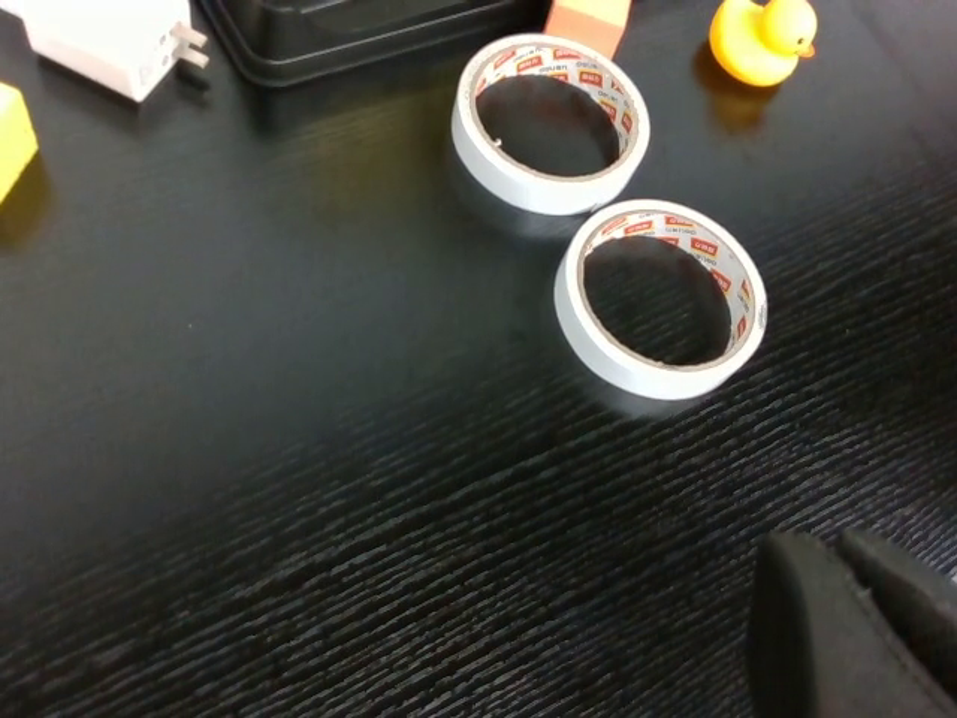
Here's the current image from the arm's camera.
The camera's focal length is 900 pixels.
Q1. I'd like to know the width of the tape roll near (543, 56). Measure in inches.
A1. 3.6

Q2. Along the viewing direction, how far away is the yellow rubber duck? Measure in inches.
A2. 18.7

